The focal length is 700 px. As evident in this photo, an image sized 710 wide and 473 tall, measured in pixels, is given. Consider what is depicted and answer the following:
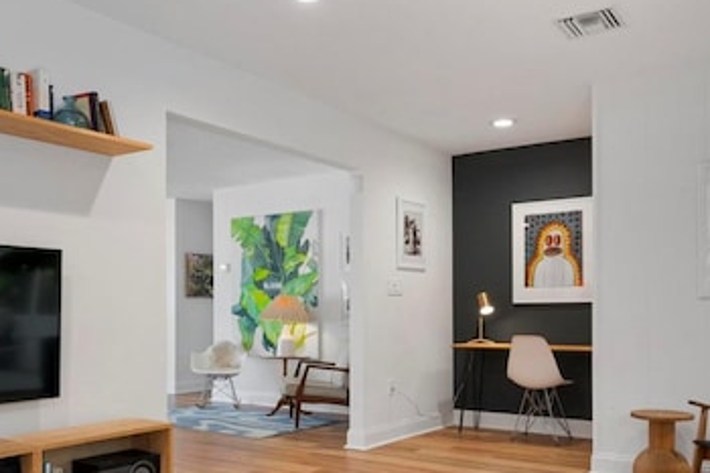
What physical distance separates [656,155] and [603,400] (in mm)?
1622

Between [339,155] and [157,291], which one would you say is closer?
[157,291]

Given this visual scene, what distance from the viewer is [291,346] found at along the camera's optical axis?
752 cm

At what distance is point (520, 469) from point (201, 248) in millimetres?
5756

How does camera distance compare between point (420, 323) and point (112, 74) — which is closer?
point (112, 74)

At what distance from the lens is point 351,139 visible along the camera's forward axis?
5.44m

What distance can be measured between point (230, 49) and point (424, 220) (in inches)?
110

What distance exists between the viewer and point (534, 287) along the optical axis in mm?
6212

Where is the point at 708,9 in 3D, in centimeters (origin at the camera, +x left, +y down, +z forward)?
(-174, -110, 359)

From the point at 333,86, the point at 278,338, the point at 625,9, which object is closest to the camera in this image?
the point at 625,9

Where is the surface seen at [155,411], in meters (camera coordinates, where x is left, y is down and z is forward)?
(1.07, 0.94, 3.63)

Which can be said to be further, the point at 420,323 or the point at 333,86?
the point at 420,323

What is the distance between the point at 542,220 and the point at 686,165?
1.85 m

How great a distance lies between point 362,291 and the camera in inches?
218

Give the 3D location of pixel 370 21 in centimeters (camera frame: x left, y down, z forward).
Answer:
(-8, -109, 369)

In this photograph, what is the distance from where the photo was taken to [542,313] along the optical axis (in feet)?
20.2

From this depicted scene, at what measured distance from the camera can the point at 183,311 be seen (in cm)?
887

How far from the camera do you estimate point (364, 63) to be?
4.32m

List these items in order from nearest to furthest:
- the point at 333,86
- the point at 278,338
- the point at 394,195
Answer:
the point at 333,86 < the point at 394,195 < the point at 278,338

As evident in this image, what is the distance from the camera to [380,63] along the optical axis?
433 centimetres

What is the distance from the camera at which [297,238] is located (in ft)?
25.4

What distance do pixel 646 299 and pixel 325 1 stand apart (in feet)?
8.95

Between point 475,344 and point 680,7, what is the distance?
10.8 ft
